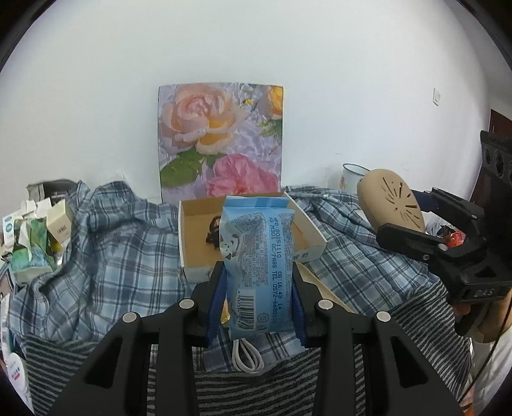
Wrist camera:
Q1. Is the blue plaid cloth located at x=121, y=265 a place that the tan round perforated disc reaches by moving closer to the camera or farther from the camera?
A1. Farther

Q2. To reach the blue plaid cloth located at x=121, y=265 in this image, which way should the tan round perforated disc go vertically?
A2. Down

Q3. Against the blue plaid cloth located at x=121, y=265 as a reference, what is the depth of the light-blue crinkly plastic snack packet relative to the camera? Answer farther or closer.
A3. Closer

